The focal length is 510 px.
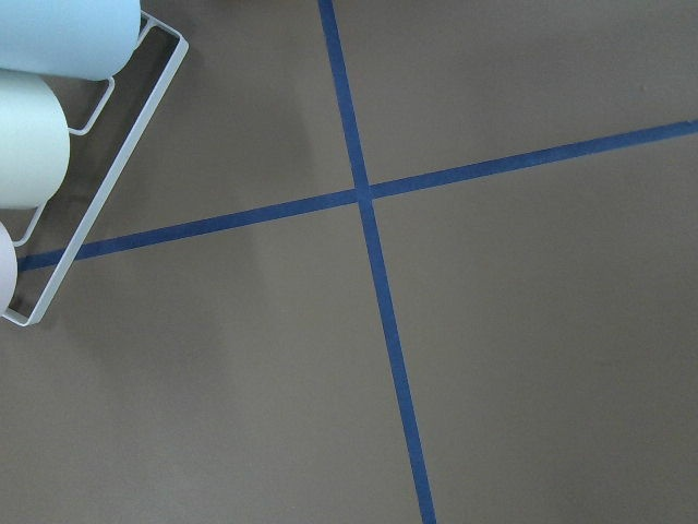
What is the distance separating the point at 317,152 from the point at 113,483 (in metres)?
0.283

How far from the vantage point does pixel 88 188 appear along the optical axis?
1.185 ft

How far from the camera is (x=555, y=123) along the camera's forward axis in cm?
35.8

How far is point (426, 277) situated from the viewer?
36.3 cm

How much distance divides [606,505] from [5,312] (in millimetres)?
456

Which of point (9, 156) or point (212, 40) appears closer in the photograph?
point (9, 156)

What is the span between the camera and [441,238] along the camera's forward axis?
0.362m

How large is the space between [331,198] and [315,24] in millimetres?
122

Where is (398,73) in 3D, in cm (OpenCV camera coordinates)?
(3.5, -13.4, 35.7)

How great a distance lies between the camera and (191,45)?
1.173 ft

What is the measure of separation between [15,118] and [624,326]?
399 millimetres

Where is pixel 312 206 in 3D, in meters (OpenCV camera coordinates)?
(-0.026, -0.041, 0.362)

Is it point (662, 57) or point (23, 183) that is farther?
point (662, 57)

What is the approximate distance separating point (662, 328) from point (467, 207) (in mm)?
165

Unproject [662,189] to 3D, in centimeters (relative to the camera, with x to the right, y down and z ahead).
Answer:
(22.3, -5.4, 36.0)

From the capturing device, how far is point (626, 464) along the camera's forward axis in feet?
1.207

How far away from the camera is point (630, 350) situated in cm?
36.5

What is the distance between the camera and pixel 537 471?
368mm

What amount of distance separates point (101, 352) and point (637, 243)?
1.287 feet

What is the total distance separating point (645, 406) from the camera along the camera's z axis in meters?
0.366

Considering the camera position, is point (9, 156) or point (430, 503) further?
point (430, 503)
